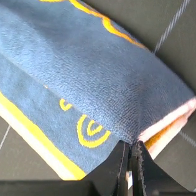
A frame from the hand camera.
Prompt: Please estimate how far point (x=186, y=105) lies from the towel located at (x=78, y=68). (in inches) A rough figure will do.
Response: 3 inches

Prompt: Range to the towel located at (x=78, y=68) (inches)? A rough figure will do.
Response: 7 inches

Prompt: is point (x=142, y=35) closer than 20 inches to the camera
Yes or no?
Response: Yes

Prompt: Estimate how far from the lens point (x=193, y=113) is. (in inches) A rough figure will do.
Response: 8 inches

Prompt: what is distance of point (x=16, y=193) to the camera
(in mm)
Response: 34 millimeters

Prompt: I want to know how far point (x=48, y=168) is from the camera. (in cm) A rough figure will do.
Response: 29 centimeters

